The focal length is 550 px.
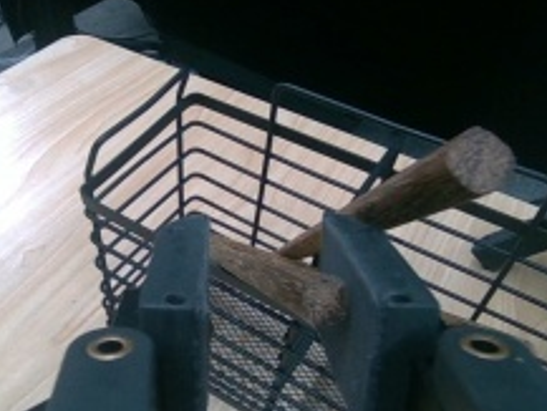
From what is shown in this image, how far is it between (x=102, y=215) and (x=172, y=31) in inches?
55.27

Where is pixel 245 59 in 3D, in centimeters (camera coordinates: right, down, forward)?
(-7.5, -37.4, 142.2)

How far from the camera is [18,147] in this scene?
407mm

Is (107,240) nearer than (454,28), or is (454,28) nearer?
(107,240)

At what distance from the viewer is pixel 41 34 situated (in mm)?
1376

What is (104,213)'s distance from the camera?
20.1cm

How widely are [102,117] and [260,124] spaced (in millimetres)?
244

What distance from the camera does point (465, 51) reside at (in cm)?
111.4

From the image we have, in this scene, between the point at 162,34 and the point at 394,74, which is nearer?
the point at 394,74

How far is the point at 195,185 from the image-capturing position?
0.402 m

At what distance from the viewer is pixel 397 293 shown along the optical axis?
78mm

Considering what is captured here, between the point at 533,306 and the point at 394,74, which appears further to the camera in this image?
the point at 394,74

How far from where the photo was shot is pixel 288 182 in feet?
1.360

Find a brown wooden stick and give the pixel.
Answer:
[286,283]

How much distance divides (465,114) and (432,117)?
6.9 centimetres

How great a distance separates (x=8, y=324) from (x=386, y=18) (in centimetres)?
104.1

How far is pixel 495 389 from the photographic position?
0.210 ft

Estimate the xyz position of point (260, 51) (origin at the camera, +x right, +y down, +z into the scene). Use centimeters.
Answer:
(-3.5, -38.1, 138.1)

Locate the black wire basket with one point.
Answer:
(230, 165)
